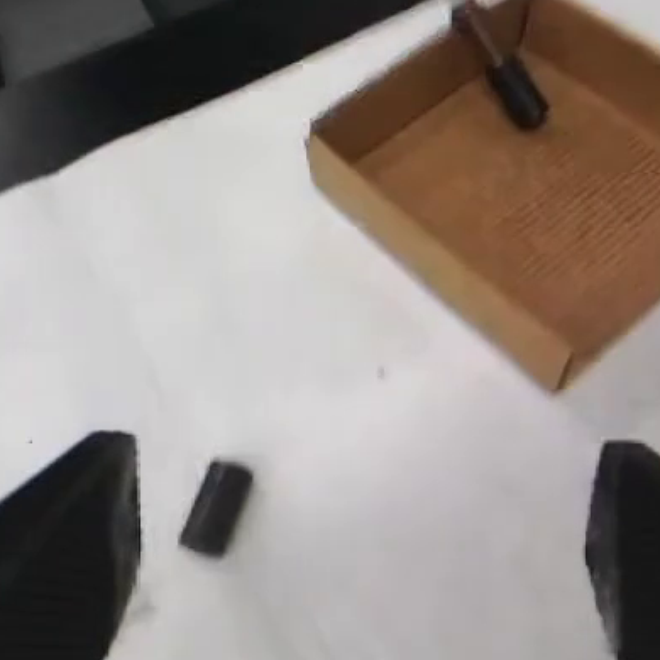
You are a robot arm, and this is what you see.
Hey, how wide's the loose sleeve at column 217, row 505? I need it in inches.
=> Something like 0.7 in.
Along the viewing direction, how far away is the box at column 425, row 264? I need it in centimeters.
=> 35.4 cm.
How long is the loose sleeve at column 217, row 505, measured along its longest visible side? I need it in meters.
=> My estimate is 0.035 m.
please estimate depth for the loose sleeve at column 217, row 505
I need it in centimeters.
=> Somewhere near 30.9 cm.
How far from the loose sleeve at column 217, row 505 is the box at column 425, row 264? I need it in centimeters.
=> It's about 12.8 cm.
